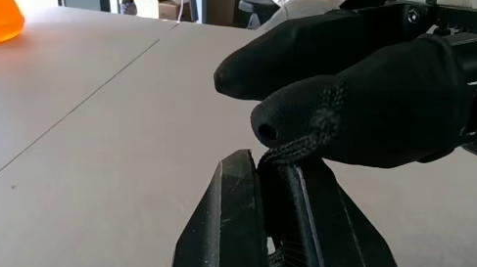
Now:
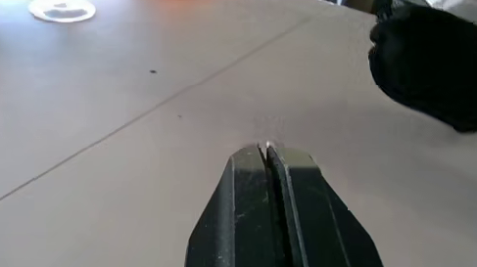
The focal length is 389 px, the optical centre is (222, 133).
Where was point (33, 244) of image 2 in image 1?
out of view
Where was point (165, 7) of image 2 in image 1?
out of view
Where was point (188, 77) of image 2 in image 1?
[20, 139]
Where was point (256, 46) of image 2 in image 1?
[98, 85]
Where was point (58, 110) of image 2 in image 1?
out of view
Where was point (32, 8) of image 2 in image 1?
out of view
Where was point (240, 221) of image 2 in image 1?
on the gripper
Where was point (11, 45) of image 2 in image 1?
out of view
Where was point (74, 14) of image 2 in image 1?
out of view
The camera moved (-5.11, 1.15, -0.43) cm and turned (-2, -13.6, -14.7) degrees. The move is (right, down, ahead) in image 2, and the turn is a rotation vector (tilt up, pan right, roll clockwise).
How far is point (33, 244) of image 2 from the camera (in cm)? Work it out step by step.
Same point in image 1: out of view, so can't triangulate
Depth ≈ 18.2 cm
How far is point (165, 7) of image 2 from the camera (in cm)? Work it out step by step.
Same point in image 1: out of view, so can't triangulate
Depth ≈ 49.9 cm
